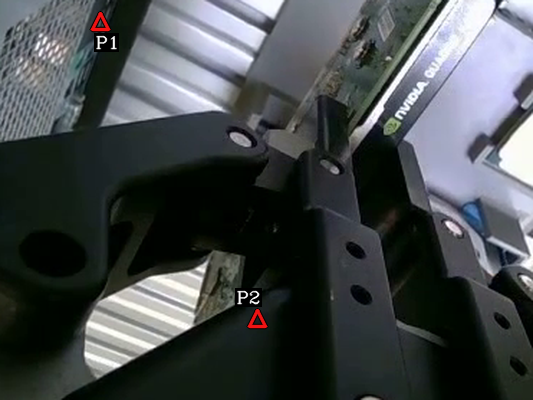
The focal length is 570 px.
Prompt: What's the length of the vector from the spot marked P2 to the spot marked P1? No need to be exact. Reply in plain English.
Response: As the crow flies, the spot marked P2 to the spot marked P1 is 253 millimetres.

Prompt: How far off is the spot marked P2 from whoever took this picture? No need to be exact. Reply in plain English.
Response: The spot marked P2 appears at a camera distance of 80 millimetres.

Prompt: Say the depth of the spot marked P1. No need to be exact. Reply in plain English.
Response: The distance between the camera and the spot marked P1 comes out to 294 millimetres.

